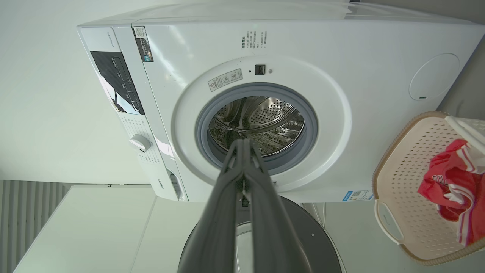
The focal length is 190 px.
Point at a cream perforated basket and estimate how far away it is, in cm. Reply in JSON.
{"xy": [413, 225], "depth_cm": 45.2}
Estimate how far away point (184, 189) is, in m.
0.674
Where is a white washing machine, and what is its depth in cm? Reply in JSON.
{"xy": [305, 76], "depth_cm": 42.1}
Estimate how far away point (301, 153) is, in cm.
58.1
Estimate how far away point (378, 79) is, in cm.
40.9
